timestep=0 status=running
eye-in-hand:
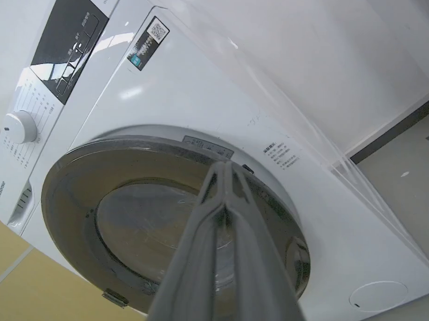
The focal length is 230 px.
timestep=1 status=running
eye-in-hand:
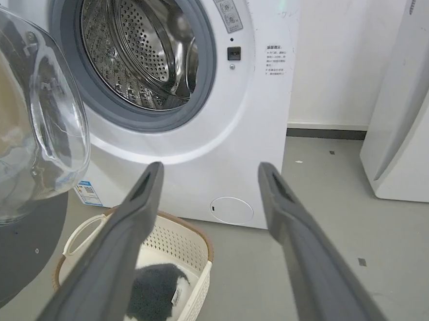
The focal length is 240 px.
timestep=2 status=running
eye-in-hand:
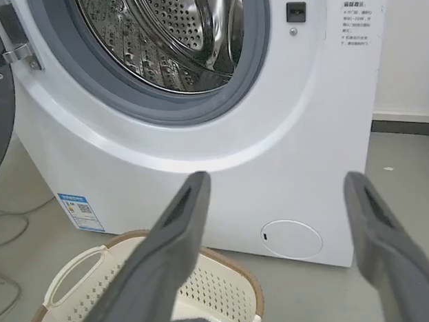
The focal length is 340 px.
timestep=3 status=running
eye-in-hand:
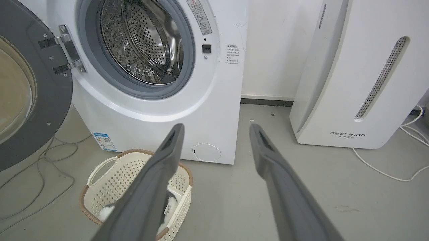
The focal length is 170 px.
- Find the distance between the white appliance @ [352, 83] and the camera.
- About 54 cm.
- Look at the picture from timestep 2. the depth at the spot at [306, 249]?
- About 60 cm.
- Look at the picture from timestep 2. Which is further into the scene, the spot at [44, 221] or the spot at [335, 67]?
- The spot at [44, 221].
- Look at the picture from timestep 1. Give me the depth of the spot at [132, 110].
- About 58 cm.
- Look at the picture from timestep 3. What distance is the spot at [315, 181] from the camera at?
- About 63 cm.
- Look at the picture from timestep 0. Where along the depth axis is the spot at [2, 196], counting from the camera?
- About 51 cm.
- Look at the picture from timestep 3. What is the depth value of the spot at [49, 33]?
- About 41 cm.
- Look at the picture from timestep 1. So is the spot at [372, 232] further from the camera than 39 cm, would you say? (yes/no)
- Yes.
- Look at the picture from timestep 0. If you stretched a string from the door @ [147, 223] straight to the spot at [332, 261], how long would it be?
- About 37 cm.
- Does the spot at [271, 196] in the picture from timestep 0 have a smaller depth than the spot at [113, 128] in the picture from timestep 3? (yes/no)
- Yes.
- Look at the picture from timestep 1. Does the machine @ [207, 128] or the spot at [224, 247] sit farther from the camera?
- The spot at [224, 247].
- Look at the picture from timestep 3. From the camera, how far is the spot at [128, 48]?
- About 74 cm.
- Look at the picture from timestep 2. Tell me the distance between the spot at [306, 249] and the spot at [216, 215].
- About 18 cm.
